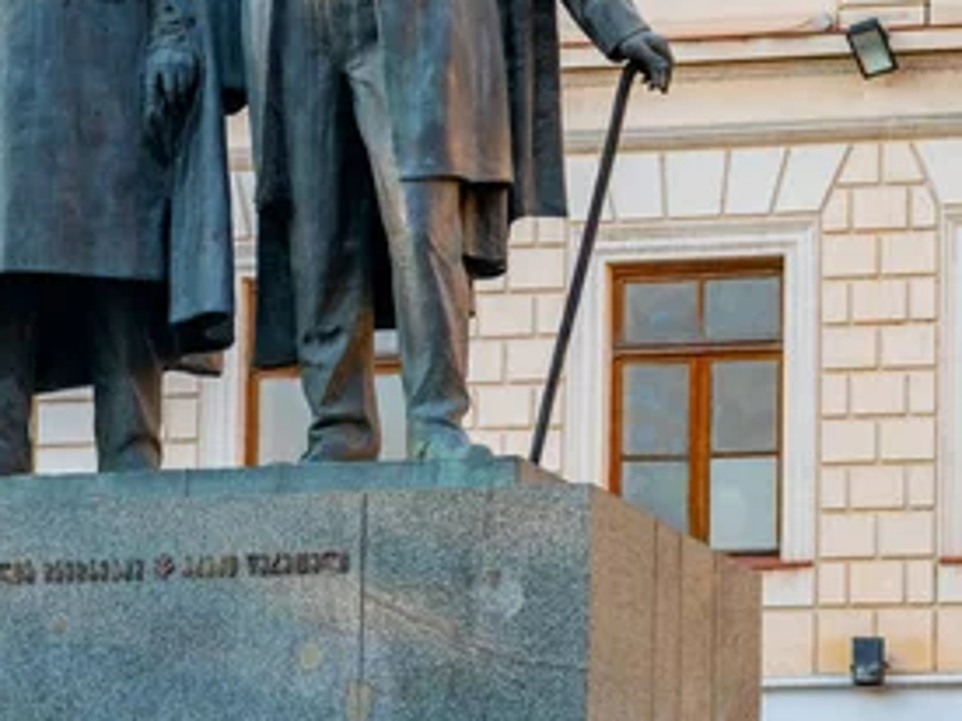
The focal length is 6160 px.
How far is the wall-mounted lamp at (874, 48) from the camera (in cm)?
3017.2
